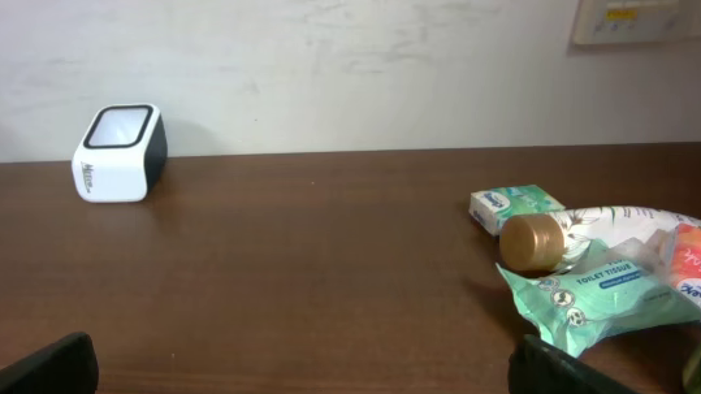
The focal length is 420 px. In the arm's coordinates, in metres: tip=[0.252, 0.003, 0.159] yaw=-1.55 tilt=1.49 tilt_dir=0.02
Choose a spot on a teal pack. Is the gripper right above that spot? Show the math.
Teal pack: pixel (611, 301)
Spot straight below the gripper: below the image
Error right in the image ≈ 0.202 m
Error up in the image ≈ 0.149 m
Image right, in the arm's axes = (cos(yaw), sin(yaw)) = (cos(-1.55), sin(-1.55)) = (0.021, -1.000)
Image up, in the arm's axes = (-sin(yaw), cos(yaw)) = (1.000, 0.021)
Move = error right * image right + error up * image up = 0.202 * (0.021, -1.000) + 0.149 * (1.000, 0.021) = (0.153, -0.199) m
Target = tip + move = (0.252, 0.003) + (0.153, -0.199) = (0.405, -0.196) m
Length of the move = sqrt(0.153^2 + (-0.199)^2) = 0.251 m
Lined up (within 0.02 m)? 0.251 >= 0.02, so no
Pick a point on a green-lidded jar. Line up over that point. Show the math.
Green-lidded jar: pixel (699, 382)
Spot straight below the gripper: below the image
Error right in the image ≈ 0.232 m
Error up in the image ≈ 0.103 m
Image right, in the arm's axes = (cos(yaw), sin(yaw)) = (cos(-1.55), sin(-1.55)) = (0.021, -1.000)
Image up, in the arm's axes = (-sin(yaw), cos(yaw)) = (1.000, 0.021)
Move = error right * image right + error up * image up = 0.232 * (0.021, -1.000) + 0.103 * (1.000, 0.021) = (0.108, -0.230) m
Target = tip + move = (0.252, 0.003) + (0.108, -0.230) = (0.360, -0.227) m
Length of the move = sqrt(0.108^2 + (-0.230)^2) = 0.254 m
Lined up before moving (within 0.02 m)? 0.254 >= 0.02, so no
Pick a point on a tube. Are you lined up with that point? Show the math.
Tube: pixel (545, 239)
Spot straight below the gripper: below the image
Error right in the image ≈ 0.188 m
Error up in the image ≈ 0.213 m
Image right, in the arm's axes = (cos(yaw), sin(yaw)) = (cos(-1.55), sin(-1.55)) = (0.021, -1.000)
Image up, in the arm's axes = (-sin(yaw), cos(yaw)) = (1.000, 0.021)
Move = error right * image right + error up * image up = 0.188 * (0.021, -1.000) + 0.213 * (1.000, 0.021) = (0.217, -0.184) m
Target = tip + move = (0.252, 0.003) + (0.217, -0.184) = (0.469, -0.181) m
Length of the move = sqrt(0.217^2 + (-0.184)^2) = 0.285 m
Lined up (within 0.02 m)? 0.285 >= 0.02, so no
